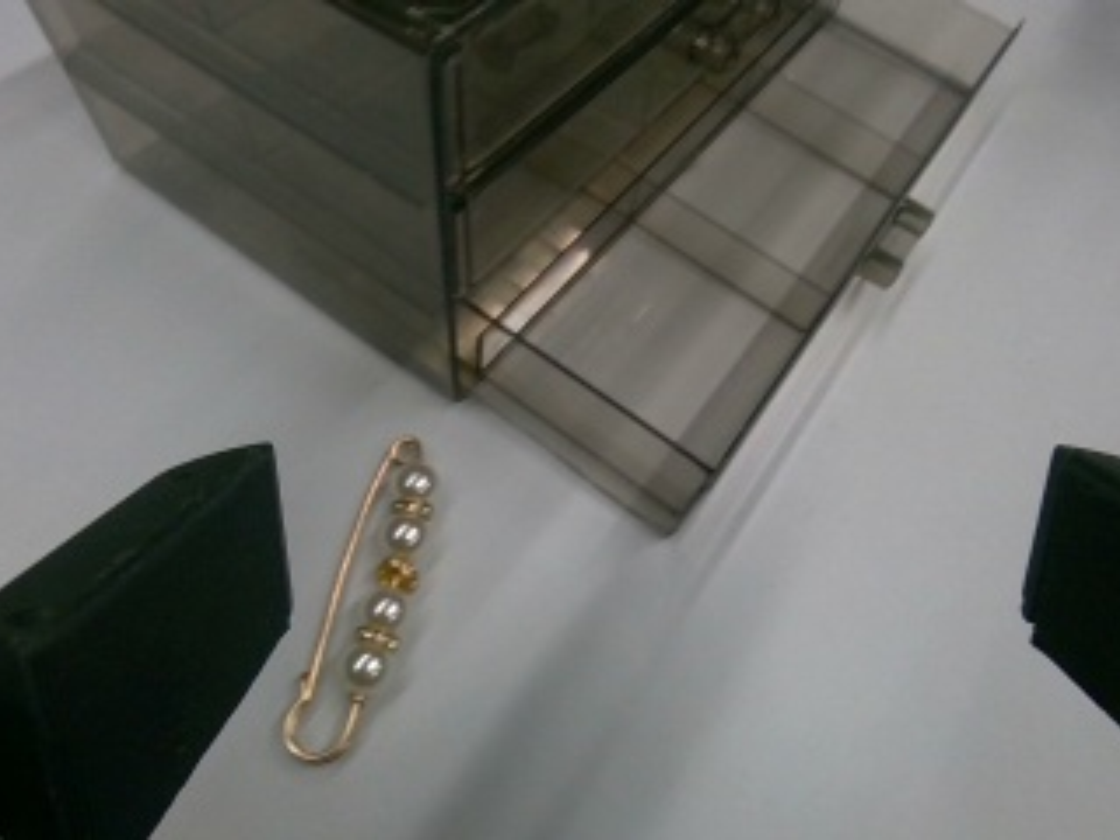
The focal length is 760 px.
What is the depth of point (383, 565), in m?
0.172
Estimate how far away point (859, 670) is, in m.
0.181
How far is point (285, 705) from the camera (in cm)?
16.3
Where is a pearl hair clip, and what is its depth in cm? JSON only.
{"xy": [414, 481], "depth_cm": 18.2}
